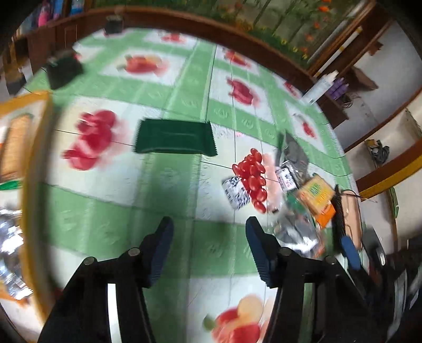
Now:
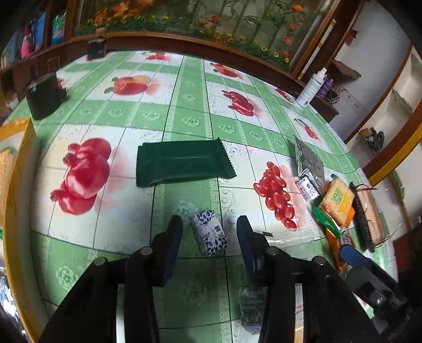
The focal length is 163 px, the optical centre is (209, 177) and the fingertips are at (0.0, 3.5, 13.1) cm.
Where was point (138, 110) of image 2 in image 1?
[145, 89]
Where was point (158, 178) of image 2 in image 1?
[150, 147]
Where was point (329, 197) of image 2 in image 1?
[305, 188]
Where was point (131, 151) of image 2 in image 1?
[133, 123]
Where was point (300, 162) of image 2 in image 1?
[283, 153]
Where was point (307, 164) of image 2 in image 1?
[291, 157]
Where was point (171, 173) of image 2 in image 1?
[162, 145]
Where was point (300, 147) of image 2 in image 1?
[287, 140]
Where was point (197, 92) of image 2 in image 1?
[202, 77]
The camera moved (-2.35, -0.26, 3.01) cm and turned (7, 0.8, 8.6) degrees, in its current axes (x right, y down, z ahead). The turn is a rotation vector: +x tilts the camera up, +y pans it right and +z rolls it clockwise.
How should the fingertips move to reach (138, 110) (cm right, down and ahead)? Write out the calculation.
Same point in image 1: (145, 89)
Lens distortion: too large to triangulate
Estimated depth ~ 19.2 cm
Right of the camera ~ -9.6 cm
Down from the camera ~ -9.1 cm
From the fingertips = (right, down, depth) - fingertips = (-9.6, -9.1, 19.2) - (0.0, 3.5, 13.1) = (-9.6, -12.6, 6.1) cm
Would the fingertips close on that exact spot? no
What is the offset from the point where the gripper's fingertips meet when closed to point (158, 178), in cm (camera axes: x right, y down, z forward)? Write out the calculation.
Same point in image 1: (150, 147)
Lens distortion: too large to triangulate
Estimated depth ~ 14.3 cm
Right of the camera ~ -4.7 cm
Down from the camera ~ 0.1 cm
From the fingertips = (right, down, depth) - fingertips = (-4.7, 0.1, 14.3) - (0.0, 3.5, 13.1) = (-4.7, -3.4, 1.2) cm
Would the fingertips close on that exact spot? no
